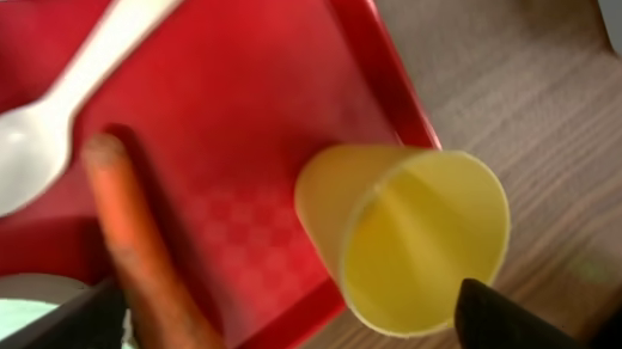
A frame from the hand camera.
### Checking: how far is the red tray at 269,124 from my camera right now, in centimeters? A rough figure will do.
Roughly 20 centimeters.

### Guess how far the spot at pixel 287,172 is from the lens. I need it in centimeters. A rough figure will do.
It's about 21 centimeters away.

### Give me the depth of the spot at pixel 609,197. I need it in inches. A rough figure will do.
The depth is 12 inches.

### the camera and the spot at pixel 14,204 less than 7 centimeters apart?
no

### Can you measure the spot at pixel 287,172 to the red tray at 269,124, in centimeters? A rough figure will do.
Roughly 3 centimeters.

